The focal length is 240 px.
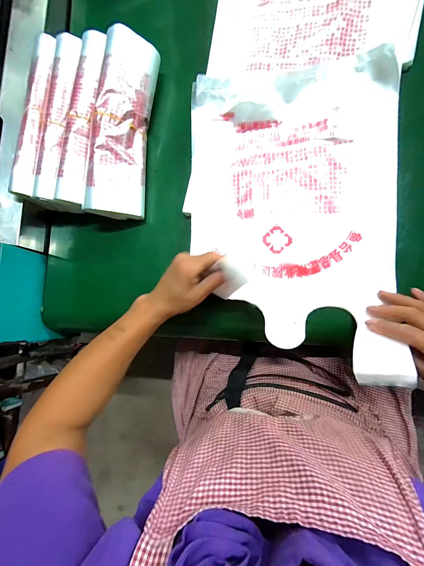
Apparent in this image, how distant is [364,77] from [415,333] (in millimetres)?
356

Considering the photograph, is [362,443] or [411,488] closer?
[411,488]

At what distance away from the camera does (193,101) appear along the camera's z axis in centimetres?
38.2

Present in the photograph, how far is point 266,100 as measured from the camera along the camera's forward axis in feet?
1.248

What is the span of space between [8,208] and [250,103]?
447 mm

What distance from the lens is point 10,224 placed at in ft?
1.364

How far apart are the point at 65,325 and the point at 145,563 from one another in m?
0.439

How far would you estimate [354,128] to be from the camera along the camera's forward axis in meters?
0.341

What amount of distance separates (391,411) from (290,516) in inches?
12.62

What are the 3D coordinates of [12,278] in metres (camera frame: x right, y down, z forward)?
(-0.346, -0.008, 0.410)

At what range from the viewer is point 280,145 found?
37.7 cm

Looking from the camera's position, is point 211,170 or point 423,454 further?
point 423,454

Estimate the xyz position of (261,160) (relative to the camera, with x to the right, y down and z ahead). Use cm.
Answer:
(7.9, -19.6, 38.0)

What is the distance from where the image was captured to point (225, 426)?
264 millimetres

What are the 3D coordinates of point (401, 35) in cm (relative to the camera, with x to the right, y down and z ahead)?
(28.1, -36.6, 35.1)

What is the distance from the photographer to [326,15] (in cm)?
36.9

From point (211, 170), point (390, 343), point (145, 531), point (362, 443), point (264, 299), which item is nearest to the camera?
point (145, 531)

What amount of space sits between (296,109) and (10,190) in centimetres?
48.7

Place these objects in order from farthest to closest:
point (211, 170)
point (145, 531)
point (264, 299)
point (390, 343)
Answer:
point (211, 170)
point (264, 299)
point (390, 343)
point (145, 531)

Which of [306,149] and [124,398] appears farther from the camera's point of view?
[124,398]

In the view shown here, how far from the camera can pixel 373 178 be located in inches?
13.12

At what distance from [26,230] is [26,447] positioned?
1.204 ft

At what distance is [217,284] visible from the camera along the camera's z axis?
305 millimetres
